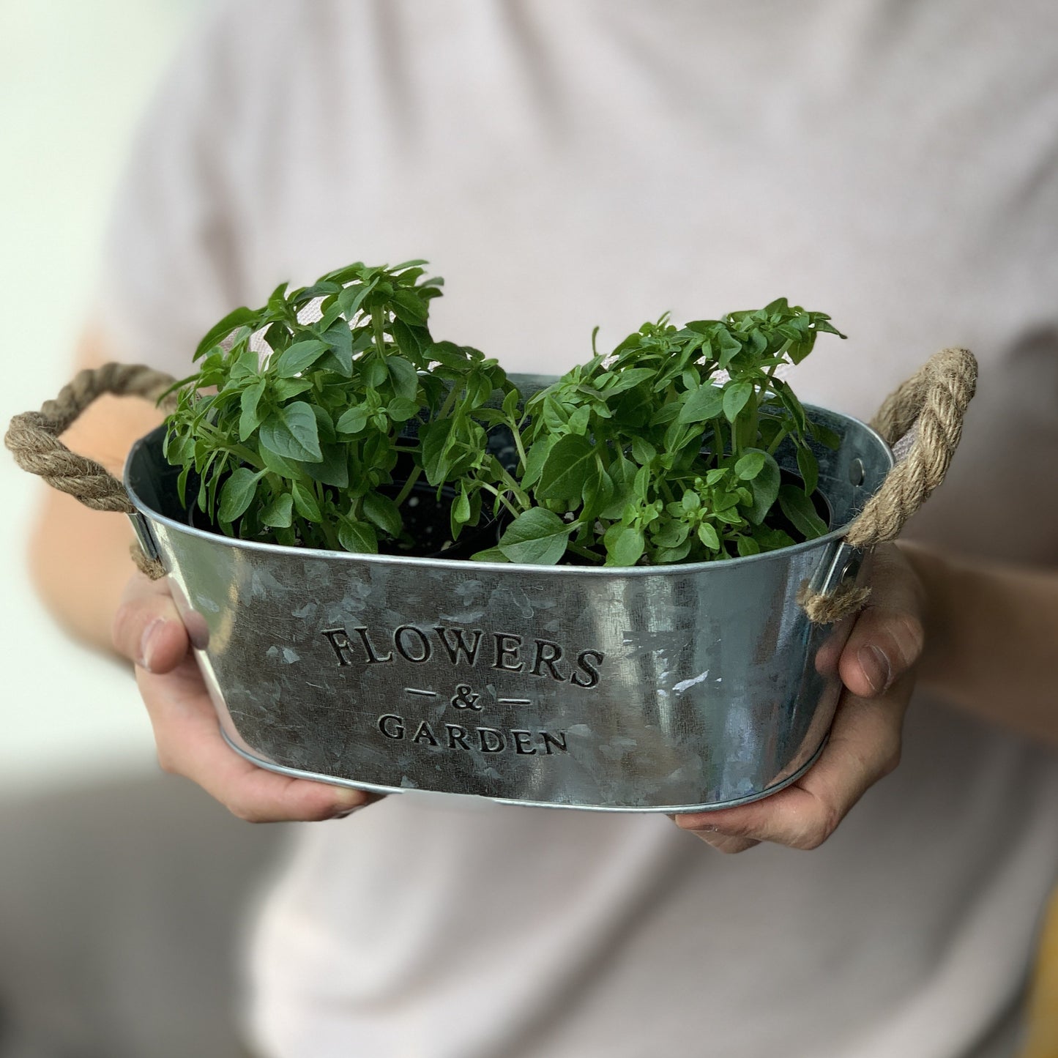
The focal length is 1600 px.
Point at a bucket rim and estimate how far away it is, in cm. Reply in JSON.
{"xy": [492, 568], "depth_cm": 53.8}
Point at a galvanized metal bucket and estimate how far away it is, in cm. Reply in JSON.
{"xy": [522, 656], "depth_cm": 56.0}
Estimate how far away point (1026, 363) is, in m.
0.761
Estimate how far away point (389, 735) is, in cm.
59.3
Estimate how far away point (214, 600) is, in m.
0.590
